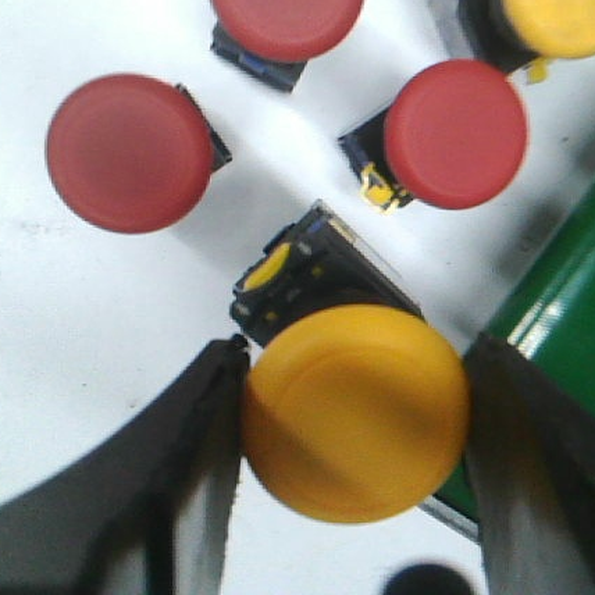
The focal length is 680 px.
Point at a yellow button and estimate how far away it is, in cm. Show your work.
Location: (355, 399)
Opposite edges: (355, 306), (355, 522)
Size in pixels = 522 - 306 = 216 px
Real size: about 3.6 cm
Distance from the camera = focal length * real size / size in pixels = 680 * 3.6 / 216 = 11.3 cm
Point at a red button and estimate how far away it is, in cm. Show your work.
Location: (129, 143)
Opposite edges: (47, 154), (212, 154)
Size in pixels = 212 - 47 = 165 px
Real size: about 3.8 cm
Distance from the camera = focal length * real size / size in pixels = 680 * 3.8 / 165 = 15.7 cm
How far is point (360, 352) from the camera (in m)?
0.111
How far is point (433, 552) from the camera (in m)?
0.275
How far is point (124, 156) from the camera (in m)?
0.166
